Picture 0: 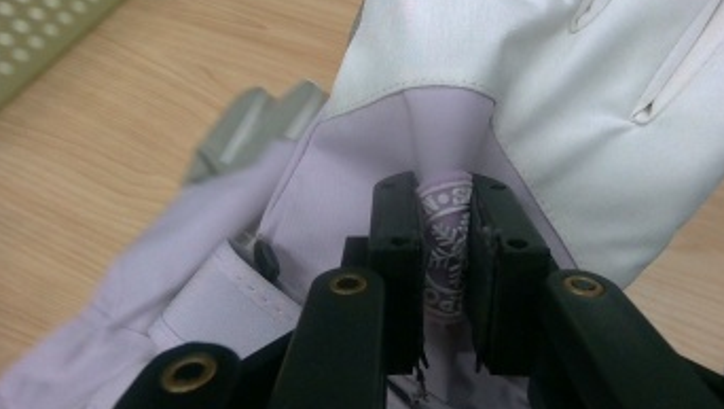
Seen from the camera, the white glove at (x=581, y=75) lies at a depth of 11.2 cm.
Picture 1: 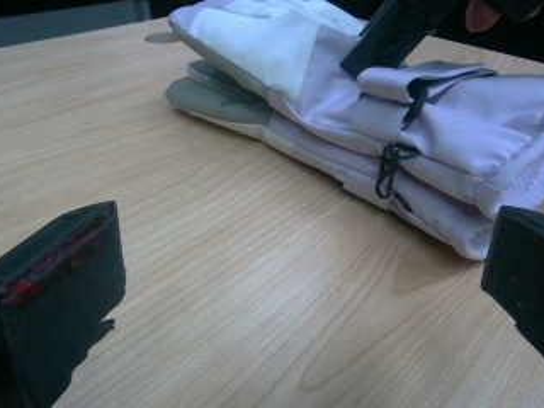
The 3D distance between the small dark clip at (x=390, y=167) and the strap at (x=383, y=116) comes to 2.4 cm.
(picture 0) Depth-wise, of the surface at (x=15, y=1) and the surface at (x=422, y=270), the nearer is the surface at (x=422, y=270).
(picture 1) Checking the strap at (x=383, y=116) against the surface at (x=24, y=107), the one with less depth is the strap at (x=383, y=116).
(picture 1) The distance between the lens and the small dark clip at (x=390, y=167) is 17.4 cm.
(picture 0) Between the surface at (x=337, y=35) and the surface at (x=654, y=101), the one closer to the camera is the surface at (x=654, y=101).
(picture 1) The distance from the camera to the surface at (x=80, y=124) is 26.4 cm.
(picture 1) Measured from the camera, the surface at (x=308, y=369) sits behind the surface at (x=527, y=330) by 4.9 cm.
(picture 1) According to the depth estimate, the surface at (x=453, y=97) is 16.7 cm from the camera.
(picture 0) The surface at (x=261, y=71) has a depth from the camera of 36.2 cm.
